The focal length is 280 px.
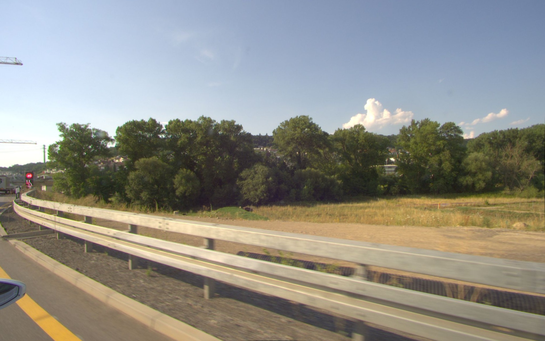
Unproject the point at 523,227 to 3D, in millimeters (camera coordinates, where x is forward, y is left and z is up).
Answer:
(16083, -14480, -2877)

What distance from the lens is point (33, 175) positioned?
64.6 meters

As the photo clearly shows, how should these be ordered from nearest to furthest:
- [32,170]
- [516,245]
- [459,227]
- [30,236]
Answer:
1. [30,236]
2. [516,245]
3. [459,227]
4. [32,170]

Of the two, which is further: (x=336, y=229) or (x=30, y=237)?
(x=336, y=229)

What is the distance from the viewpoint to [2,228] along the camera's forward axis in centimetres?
828

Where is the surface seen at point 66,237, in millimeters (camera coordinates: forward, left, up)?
(7291, 5388, -1558)

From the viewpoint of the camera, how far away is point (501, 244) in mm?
10395

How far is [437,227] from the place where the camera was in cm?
1401

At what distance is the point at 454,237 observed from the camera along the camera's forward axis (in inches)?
449

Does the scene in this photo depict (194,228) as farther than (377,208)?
No

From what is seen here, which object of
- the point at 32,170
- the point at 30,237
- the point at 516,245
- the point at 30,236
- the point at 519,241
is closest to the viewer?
the point at 30,237

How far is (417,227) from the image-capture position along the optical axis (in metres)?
14.0

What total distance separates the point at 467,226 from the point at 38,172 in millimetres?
83321

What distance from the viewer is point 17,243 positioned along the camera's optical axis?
651 centimetres

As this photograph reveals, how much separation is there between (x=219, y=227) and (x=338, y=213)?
58.3m

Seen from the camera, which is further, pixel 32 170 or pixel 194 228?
pixel 32 170

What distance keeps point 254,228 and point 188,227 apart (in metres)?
3.12

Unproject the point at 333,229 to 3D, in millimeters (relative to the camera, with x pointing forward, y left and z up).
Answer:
(12860, -2776, -2373)

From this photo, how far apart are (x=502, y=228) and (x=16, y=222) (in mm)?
21278

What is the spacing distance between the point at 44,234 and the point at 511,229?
65.5 ft

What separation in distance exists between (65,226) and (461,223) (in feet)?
56.8

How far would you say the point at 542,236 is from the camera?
41.0ft

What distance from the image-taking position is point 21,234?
804 centimetres
